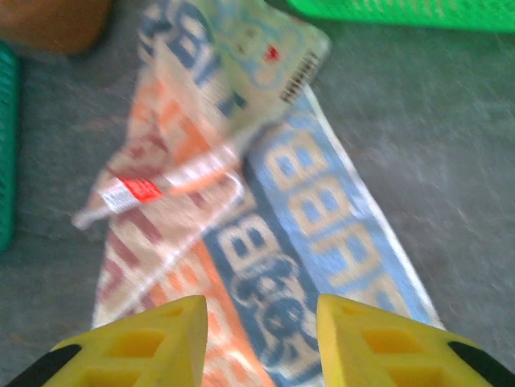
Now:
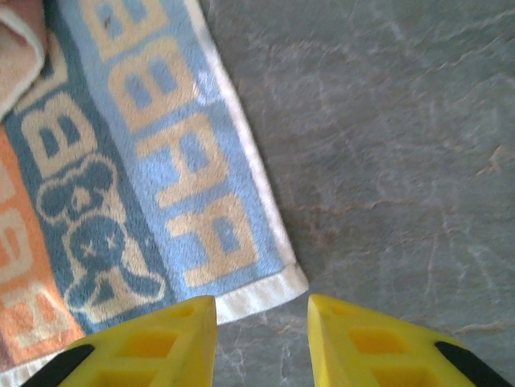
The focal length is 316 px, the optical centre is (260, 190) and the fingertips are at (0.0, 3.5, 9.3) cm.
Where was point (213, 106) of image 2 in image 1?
[366, 218]
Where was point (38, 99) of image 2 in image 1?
[233, 219]
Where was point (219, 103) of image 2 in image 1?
[370, 216]
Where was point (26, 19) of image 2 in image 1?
[227, 169]
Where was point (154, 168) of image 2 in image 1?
[326, 261]
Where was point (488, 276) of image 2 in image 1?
out of view
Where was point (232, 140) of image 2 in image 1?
[382, 239]
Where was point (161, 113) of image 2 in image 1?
[329, 224]
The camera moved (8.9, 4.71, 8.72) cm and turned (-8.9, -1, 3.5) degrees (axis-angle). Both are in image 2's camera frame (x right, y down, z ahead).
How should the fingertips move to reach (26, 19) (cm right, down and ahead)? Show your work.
In image 1: (227, 169)
Lens distortion: small
Corrected for the turn = (227, 169) rotated by (8.9, 1, -3.5) degrees = (229, 121)
Disparity in x = 229 - 26 = 203 px
Pixels from centre = 229 - 260 = -31 px
Depth = (focal length * move right - pixels from centre * move ahead) / disparity = (316 * 8.9 - (-31) * 8.72) / 203 = (2812.4 - (-270.32)) / 203 = 3082.72 / 203 = 15.2 cm
Right of the camera: about -11.4 cm
Down from the camera: about -8.3 cm
From the fingertips = (right, down, depth) - fingertips = (-11.4, -8.3, 15.2) - (0.0, 3.5, 9.3) = (-11.4, -11.8, 5.9) cm
Would the fingertips close on that exact spot? no
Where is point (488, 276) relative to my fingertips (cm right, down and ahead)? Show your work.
In image 1: out of view, so can't triangulate
Depth: about 12.5 cm
Right of the camera = (x - centre x) * depth / focal length = (488 - 260) * 12.5 / 316 = 9.0 cm
Down from the camera = (y - centre y) * depth / focal length = (276 - 190) * 12.5 / 316 = 3.4 cm
From the fingertips = (right, down, depth) - fingertips = (9.0, 3.4, 12.5) - (0.0, 3.5, 9.3) = (9.0, -0.1, 3.2) cm
Would the fingertips close on that exact spot? no
